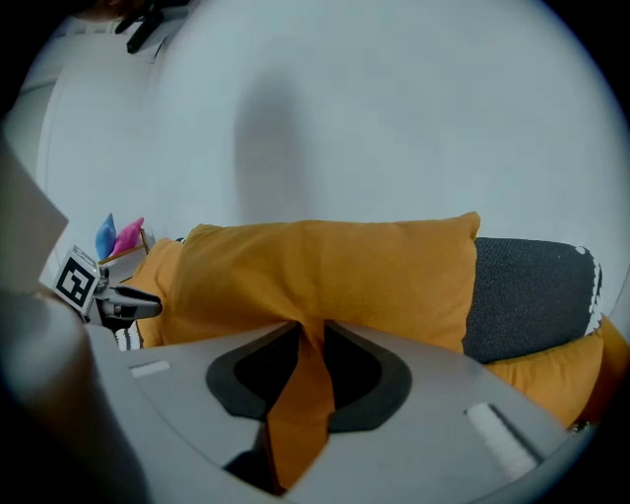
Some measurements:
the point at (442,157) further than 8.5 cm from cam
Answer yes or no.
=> Yes.
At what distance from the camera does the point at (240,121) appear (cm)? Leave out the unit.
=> 28.8
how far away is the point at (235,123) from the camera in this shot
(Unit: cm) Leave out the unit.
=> 29.4
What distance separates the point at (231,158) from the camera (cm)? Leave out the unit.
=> 33.8
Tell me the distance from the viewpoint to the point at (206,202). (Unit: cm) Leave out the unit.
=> 44.8
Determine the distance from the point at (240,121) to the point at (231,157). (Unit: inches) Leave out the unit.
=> 4.0
